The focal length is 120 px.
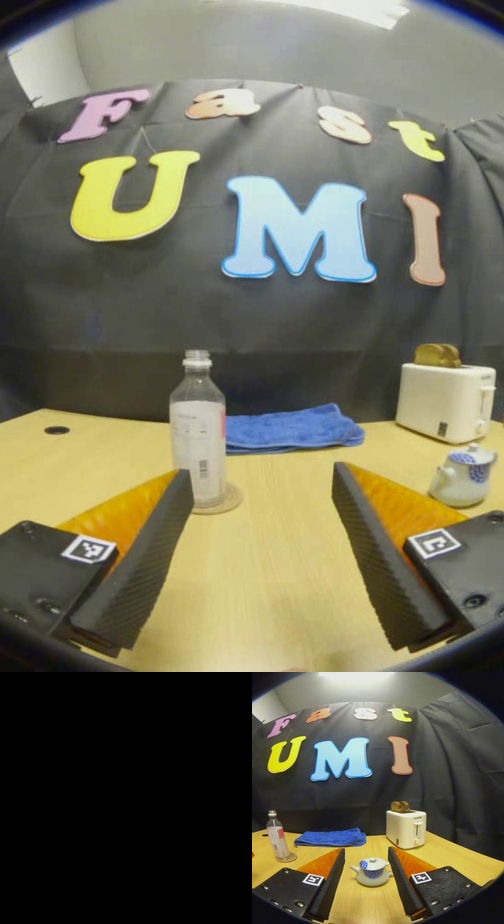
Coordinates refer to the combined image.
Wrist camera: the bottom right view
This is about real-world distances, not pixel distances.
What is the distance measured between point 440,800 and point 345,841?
1.995 ft

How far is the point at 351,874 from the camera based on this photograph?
24.4 cm

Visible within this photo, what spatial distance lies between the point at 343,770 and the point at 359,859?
1.651 ft

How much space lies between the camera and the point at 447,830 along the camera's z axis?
0.578 m

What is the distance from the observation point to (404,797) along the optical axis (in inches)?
25.63

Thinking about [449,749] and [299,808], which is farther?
[449,749]

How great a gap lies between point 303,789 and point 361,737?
50.8 centimetres

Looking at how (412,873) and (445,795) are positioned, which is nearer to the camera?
(412,873)

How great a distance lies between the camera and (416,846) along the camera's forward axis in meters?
0.402

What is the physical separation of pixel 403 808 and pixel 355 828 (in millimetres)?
296

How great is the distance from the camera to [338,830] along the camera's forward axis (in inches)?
22.76

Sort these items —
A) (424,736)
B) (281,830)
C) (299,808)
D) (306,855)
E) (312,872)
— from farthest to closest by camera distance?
(424,736)
(299,808)
(306,855)
(281,830)
(312,872)

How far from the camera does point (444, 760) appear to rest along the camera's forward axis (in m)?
0.624

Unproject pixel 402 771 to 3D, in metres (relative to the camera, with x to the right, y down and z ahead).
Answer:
(0.153, -0.182, 0.658)

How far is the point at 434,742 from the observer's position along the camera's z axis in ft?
2.158

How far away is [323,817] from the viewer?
56.1 centimetres

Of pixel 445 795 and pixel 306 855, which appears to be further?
pixel 445 795

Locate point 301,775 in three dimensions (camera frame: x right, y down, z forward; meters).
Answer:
(-0.440, -0.157, 0.531)

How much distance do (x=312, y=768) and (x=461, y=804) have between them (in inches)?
35.78

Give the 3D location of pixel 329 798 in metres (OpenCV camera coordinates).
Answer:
(-0.262, -0.002, 0.563)

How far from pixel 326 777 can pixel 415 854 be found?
600mm

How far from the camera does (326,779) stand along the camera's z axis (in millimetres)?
562

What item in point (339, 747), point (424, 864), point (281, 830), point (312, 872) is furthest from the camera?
point (339, 747)
